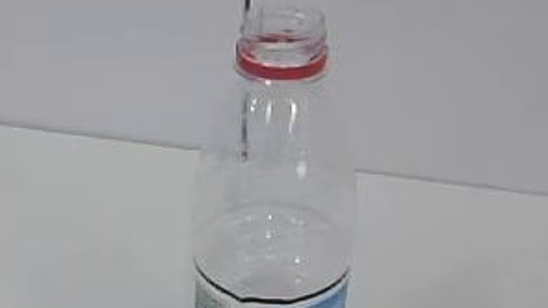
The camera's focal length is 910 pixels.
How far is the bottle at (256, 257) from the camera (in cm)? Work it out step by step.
Actual size ≈ 5.8 cm
Edges: (193, 253), (349, 263)
Size in the image = √((349 − 193)² + (263 − 253)²) = 156 px
Depth = focal length × actual size ÷ size in the image = 910 × 5.8 ÷ 156 = 33.8 cm
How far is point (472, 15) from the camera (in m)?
0.559
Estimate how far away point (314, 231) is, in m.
0.327
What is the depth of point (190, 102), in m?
0.646
